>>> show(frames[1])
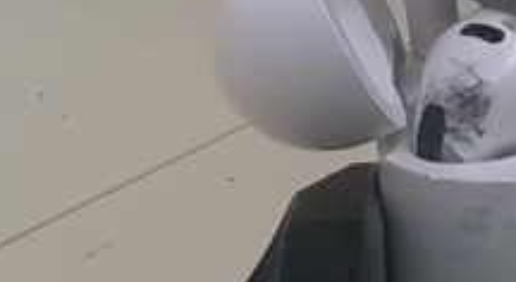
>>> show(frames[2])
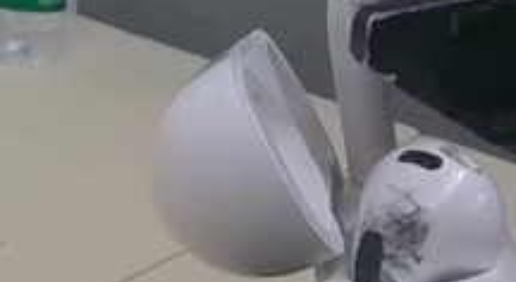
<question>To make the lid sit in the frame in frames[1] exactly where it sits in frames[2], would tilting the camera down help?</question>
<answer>No.</answer>
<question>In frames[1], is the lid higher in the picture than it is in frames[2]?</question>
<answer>Yes.</answer>
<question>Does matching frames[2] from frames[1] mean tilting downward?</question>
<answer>No.</answer>
